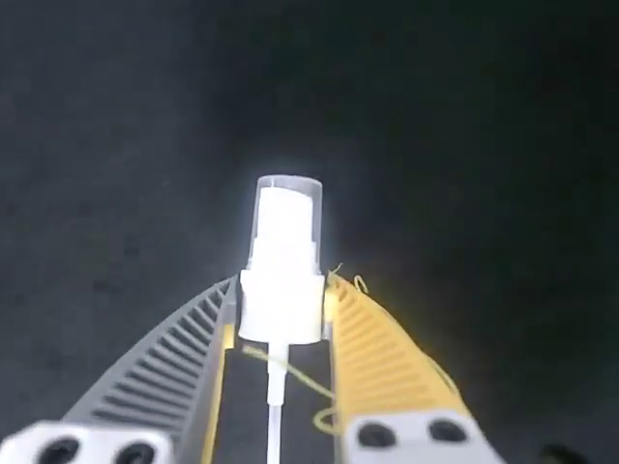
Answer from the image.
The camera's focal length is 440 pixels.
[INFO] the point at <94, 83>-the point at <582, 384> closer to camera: The point at <94, 83>
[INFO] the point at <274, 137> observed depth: 0.138m
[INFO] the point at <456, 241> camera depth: 0.160m
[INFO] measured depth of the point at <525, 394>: 0.202m
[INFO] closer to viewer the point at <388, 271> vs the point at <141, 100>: The point at <141, 100>
